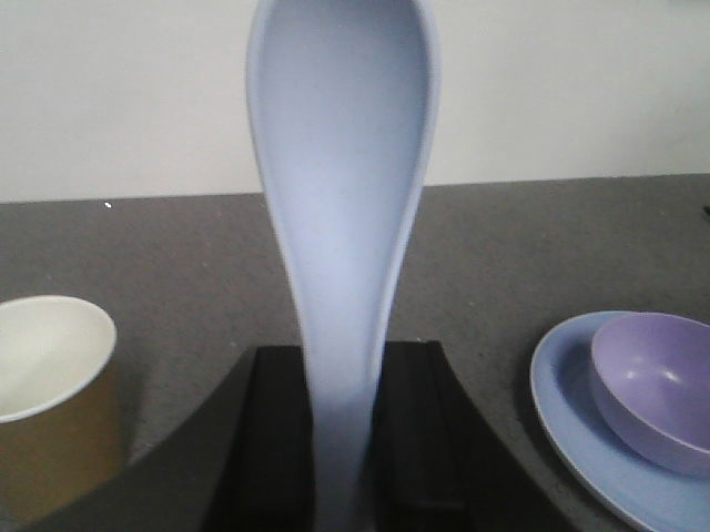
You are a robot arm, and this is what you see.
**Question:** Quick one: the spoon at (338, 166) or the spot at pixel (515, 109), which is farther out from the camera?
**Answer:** The spot at pixel (515, 109)

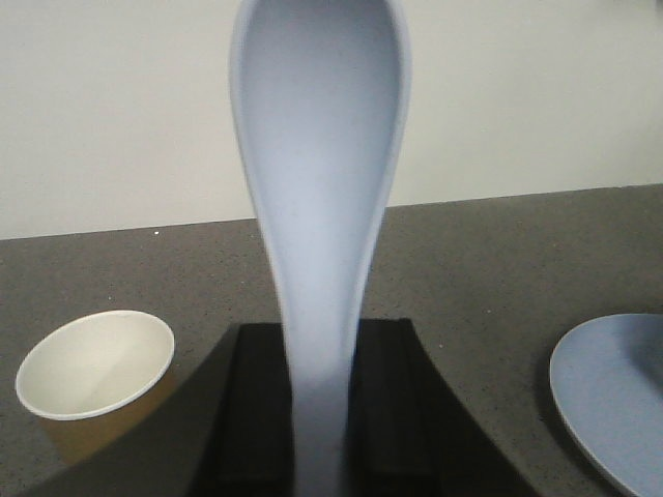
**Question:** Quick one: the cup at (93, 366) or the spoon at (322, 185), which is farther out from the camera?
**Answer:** The cup

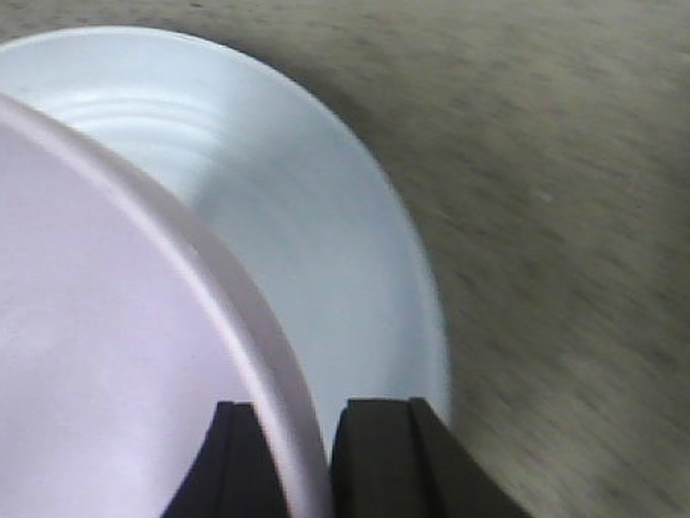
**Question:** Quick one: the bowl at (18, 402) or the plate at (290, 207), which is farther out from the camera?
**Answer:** The plate

